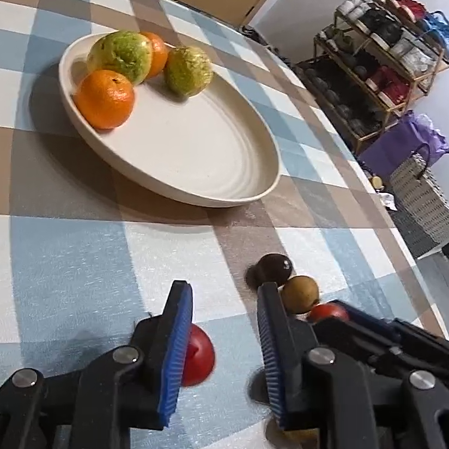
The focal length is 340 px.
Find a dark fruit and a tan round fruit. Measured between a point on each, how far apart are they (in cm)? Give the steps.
Dark fruit: at (274, 268), depth: about 24.6 cm
Tan round fruit: at (301, 292), depth: about 23.3 cm
Difference across the image: about 2.4 cm
Depth difference = 24.6 - 23.3 = 1.3 cm
Total distance = sqrt(difference across the image^2 + depth difference^2) = sqrt(2.4^2 + 1.3^2) = 2.7 cm
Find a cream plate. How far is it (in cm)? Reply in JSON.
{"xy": [213, 158], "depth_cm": 31.6}
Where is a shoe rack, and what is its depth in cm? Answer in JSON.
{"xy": [388, 54], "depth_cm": 168.2}
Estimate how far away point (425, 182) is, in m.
1.193
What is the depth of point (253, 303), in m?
0.238
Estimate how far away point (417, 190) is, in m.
1.227
